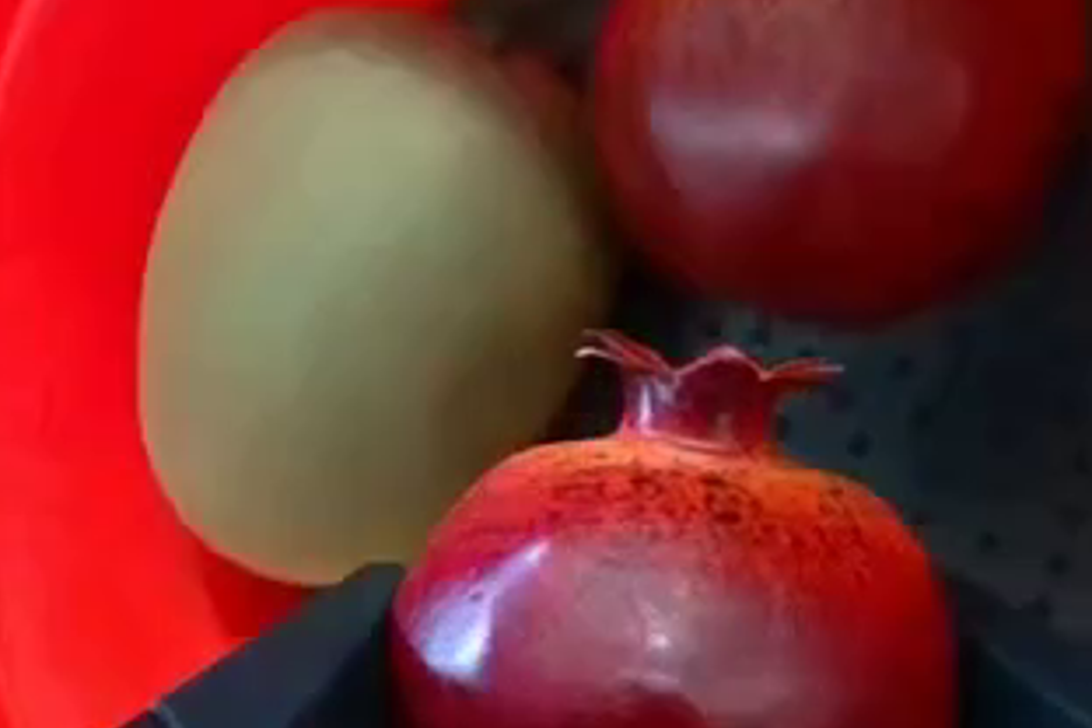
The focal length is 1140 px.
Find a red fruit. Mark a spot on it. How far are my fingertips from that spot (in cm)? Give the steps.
Where the fingertips would meet: at (653, 634), depth ≈ 11.0 cm
Red fruit: at (673, 638), depth ≈ 8.4 cm
Forward = object depth - fingertip depth = 8.4 - 11.0 = -2.6 cm
Right of the fingertips ≈ -0.1 cm
Down from the fingertips ≈ -0.4 cm
Straight-line distance = √(forward² + right² + down²) = √((-2.6)² + (-0.1)² + (-0.4)²) = 2.6 cm
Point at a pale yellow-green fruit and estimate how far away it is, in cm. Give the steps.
Location: (379, 281)
Edges: (232, 559), (485, 52)
Apparent span = √((485 - 232)² + (559 - 52)²) = 567 px
Actual span ≈ 6.9 cm
Distance from the camera = focal length · actual span / apparent span = 1140 · 6.9 / 567 = 13.9 cm
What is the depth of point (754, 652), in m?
0.083
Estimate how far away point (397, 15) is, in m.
0.132
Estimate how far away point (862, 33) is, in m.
0.101
